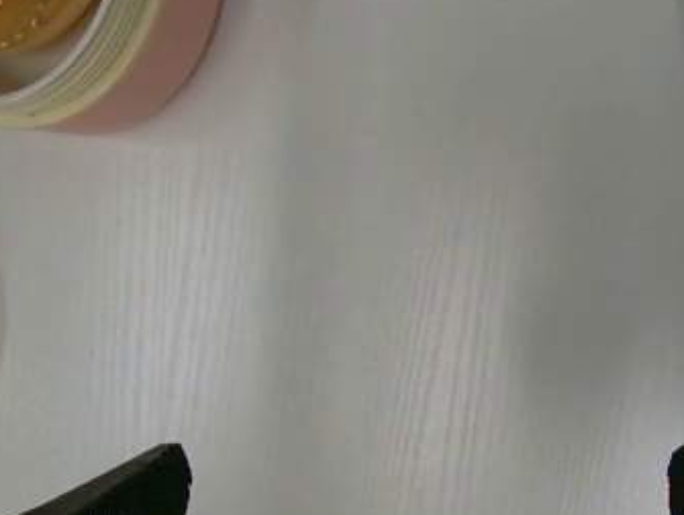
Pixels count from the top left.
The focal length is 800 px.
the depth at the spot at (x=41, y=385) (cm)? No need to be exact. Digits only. 34
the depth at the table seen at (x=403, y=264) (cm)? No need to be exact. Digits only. 28
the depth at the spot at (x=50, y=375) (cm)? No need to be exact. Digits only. 34
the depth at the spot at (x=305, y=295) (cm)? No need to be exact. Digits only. 30
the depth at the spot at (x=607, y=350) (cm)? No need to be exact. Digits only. 26
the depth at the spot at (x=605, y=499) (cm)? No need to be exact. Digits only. 26
